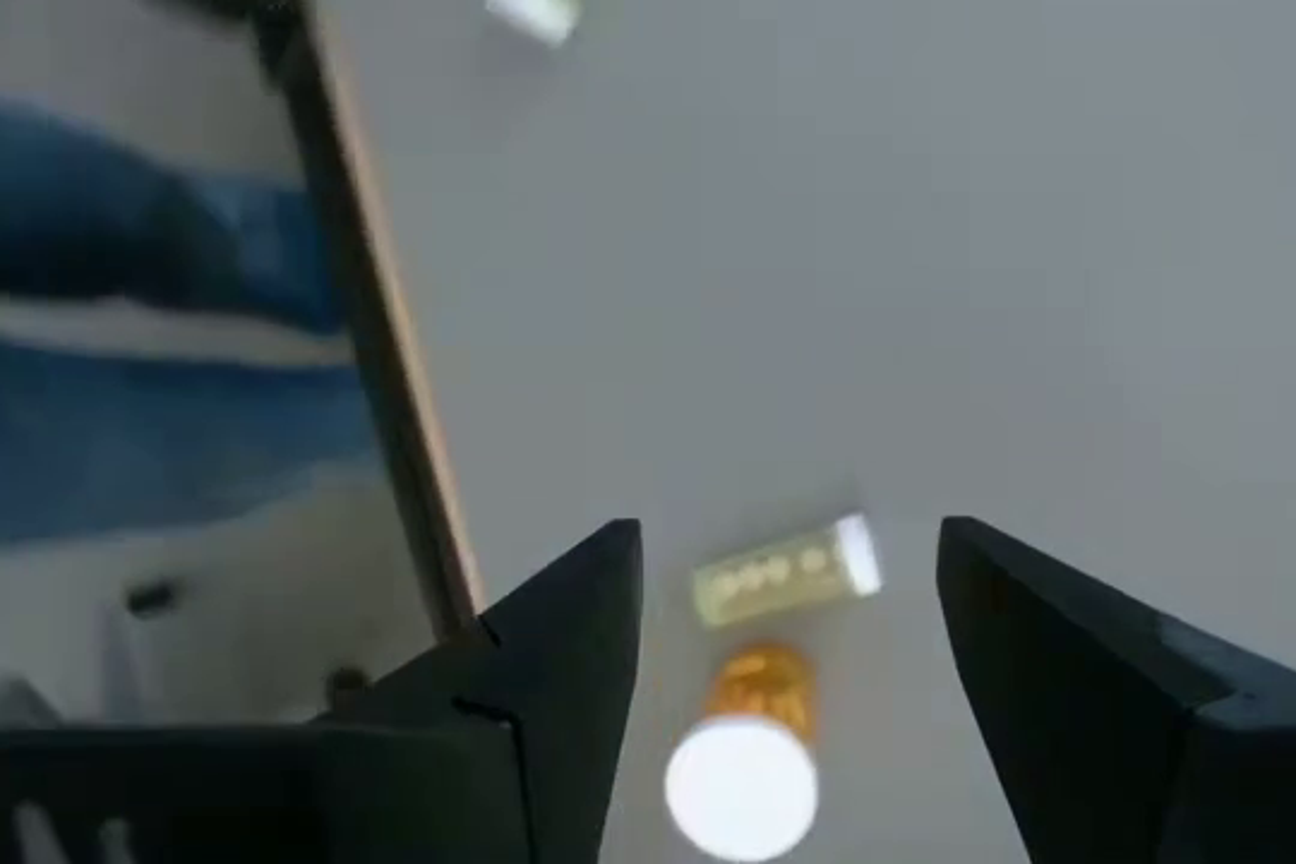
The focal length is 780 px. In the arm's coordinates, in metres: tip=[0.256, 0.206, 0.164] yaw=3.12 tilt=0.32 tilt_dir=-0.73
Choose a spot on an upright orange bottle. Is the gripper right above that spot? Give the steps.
Upright orange bottle: pixel (740, 774)
Spot straight below the gripper: (878, 416)
Gap right in the picture: about -0.033 m
Gap up in the picture: about -0.099 m
Picture right, in the arm's axes = (cos(yaw), sin(yaw)) = (cos(3.12), sin(3.12)) = (-1.000, 0.022)
Picture up, in the arm's axes = (-sin(yaw), cos(yaw)) = (-0.022, -1.000)
Move = gap right * picture right + gap up * picture up = -0.033 * (-1.000, 0.022) + (-0.099) * (-0.022, -1.000) = (0.035, 0.098) m
Target = tip + move = (0.256, 0.206) + (0.035, 0.098) = (0.291, 0.304) m
Distance to move = sqrt(0.035^2 + 0.098^2) = 0.104 m
Lined up (within 0.02 m)? 0.104 >= 0.02, so no
